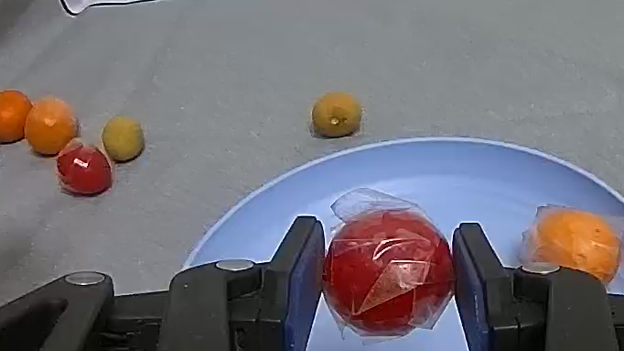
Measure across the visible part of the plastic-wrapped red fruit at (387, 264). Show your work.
True span ≈ 2.7 cm
Endpoints: (387, 208), (387, 336)
Span in pixels = 336 - 208 = 128 px
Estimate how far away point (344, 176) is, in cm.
33.0
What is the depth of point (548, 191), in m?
0.307
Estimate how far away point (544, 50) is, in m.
0.439
